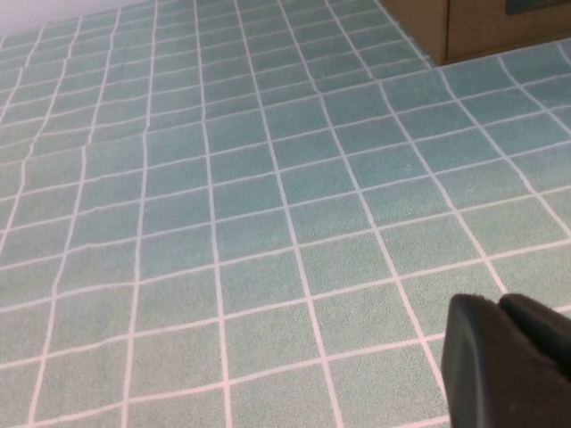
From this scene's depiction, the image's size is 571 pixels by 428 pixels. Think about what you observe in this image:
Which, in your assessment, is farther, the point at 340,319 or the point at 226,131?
the point at 226,131

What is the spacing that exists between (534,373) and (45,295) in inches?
11.56

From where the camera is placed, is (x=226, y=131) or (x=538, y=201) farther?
(x=226, y=131)

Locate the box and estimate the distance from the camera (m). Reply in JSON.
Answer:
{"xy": [473, 27], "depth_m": 0.410}

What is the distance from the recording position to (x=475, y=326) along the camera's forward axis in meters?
0.099

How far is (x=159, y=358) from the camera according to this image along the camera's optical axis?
269mm

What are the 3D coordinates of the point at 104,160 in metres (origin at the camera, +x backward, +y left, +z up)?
(-0.416, 0.139, 0.045)

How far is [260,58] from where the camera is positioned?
0.499 meters

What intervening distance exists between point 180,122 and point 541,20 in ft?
0.936

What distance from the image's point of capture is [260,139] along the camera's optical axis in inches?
15.64

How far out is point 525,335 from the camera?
9.7cm

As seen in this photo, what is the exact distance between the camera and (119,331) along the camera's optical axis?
0.942 feet

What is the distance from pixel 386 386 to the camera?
0.236 meters

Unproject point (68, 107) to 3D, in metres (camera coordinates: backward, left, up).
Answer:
(-0.498, 0.200, 0.102)

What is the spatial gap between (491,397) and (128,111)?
1.447 feet

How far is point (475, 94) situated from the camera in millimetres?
385

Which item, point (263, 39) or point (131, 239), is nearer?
point (131, 239)

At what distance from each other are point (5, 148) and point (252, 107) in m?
0.213
